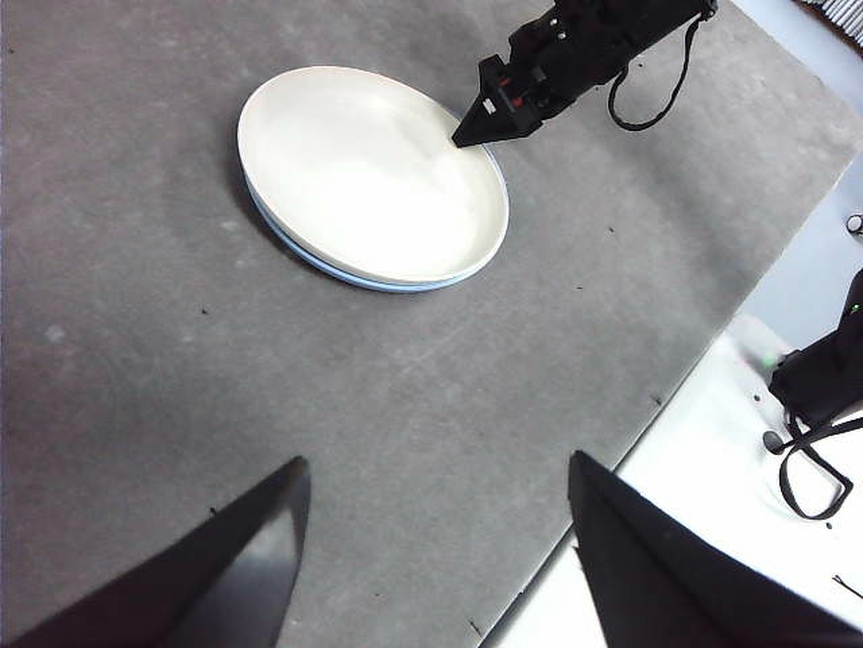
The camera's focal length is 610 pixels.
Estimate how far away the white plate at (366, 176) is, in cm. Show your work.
Real size ≈ 20.5 cm
Edge pixels: (241, 116), (499, 245)
Apparent size = sqrt((499 - 241)^2 + (245 - 116)^2) = 288 px
Depth = focal length * real size / apparent size = 610 * 20.5 / 288 = 43.4 cm
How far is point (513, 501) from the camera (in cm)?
39.3
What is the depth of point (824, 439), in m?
0.509
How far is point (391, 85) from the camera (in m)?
0.505
